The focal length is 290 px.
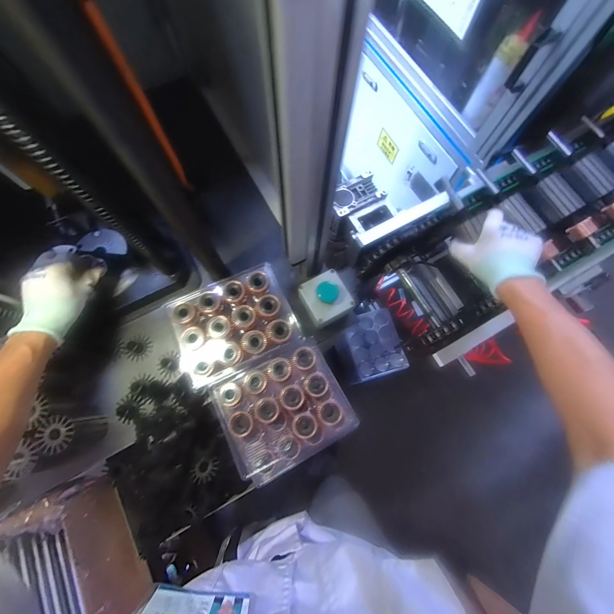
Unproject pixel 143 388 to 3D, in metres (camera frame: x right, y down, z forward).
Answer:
(-0.291, 0.145, 0.514)

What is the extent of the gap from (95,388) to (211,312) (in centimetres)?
26.7

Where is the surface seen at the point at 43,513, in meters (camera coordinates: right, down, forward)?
(-0.420, 0.329, 0.463)

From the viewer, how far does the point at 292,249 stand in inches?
18.09

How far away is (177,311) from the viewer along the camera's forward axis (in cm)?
48.1

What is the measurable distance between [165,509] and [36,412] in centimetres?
24.6

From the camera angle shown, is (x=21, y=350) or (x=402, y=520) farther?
(x=402, y=520)

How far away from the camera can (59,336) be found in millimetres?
424

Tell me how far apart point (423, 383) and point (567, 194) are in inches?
38.63

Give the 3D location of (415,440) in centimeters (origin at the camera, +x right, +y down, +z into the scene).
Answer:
(50.3, 61.6, 134.0)

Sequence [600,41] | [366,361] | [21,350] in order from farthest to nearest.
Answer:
[366,361] > [600,41] > [21,350]

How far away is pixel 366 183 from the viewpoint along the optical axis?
63.3 cm

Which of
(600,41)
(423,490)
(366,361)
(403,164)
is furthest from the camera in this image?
(423,490)

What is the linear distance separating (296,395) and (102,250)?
0.419 m

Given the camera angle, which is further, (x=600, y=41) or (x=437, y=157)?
(x=437, y=157)

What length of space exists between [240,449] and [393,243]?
453 millimetres

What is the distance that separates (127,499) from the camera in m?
0.487

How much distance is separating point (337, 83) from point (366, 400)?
1.445 meters

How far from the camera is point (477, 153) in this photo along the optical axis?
29.72 inches

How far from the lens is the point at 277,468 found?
1.516ft

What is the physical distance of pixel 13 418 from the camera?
0.325 metres

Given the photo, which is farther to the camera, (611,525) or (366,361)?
(366,361)

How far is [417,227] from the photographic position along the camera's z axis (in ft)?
1.847
